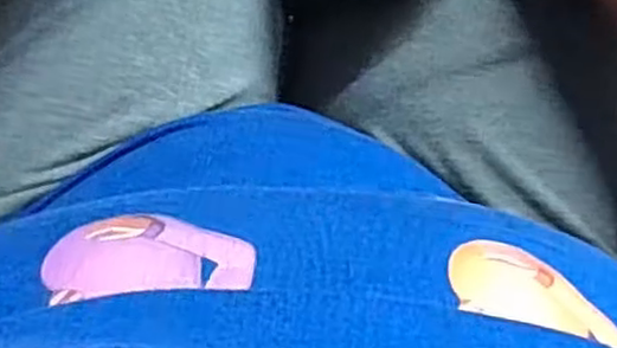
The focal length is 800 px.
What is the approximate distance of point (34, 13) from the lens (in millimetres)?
303

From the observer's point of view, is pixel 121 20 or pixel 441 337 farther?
pixel 121 20

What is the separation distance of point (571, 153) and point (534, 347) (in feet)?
0.487

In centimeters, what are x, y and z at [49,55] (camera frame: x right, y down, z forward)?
(-9.8, -4.6, 30.4)

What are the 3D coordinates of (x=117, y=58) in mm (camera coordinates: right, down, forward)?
(-73, -45, 308)

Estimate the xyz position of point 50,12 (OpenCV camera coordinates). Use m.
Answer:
(-0.098, -0.062, 0.303)

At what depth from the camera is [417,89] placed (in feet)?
1.085

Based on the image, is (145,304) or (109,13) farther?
(109,13)

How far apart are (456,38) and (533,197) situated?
72 mm

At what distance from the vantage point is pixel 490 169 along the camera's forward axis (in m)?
0.326

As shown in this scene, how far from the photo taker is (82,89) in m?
0.305

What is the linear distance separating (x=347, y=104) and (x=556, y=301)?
0.155 m

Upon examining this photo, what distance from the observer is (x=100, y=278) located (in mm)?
206

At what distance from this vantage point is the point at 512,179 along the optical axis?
12.76 inches

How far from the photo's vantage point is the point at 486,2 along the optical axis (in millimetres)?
320

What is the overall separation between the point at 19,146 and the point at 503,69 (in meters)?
0.191

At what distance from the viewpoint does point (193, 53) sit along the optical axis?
321mm

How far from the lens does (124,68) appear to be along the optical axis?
0.309 m

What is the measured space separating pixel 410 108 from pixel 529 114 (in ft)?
0.160

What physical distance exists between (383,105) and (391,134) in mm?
13

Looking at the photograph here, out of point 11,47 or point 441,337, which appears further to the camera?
point 11,47
